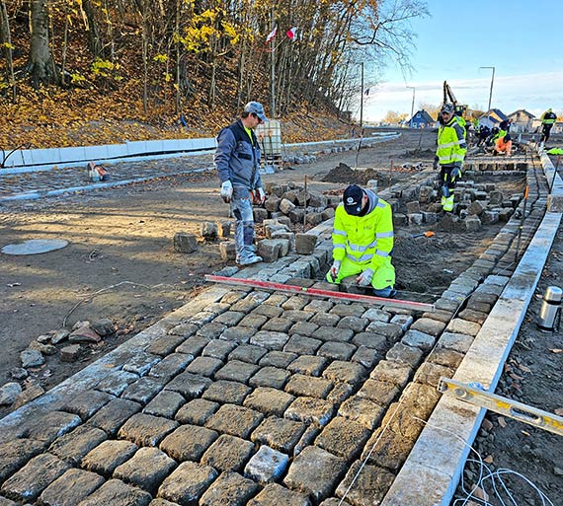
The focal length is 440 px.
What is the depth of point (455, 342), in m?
3.596
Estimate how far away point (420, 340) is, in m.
3.664
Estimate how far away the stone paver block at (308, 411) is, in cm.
279.3
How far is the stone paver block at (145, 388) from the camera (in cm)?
309.4
